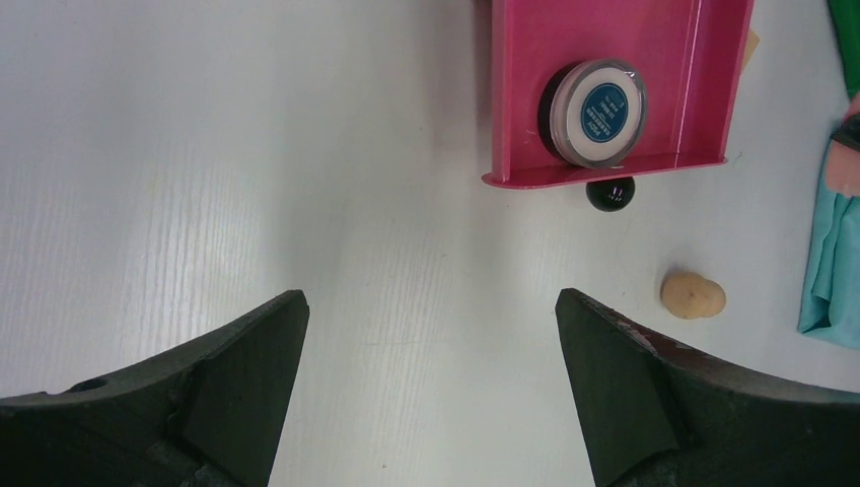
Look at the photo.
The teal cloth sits 42.5 cm from the camera.
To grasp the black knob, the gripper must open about 2.9 cm.
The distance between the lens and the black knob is 27.8 cm.
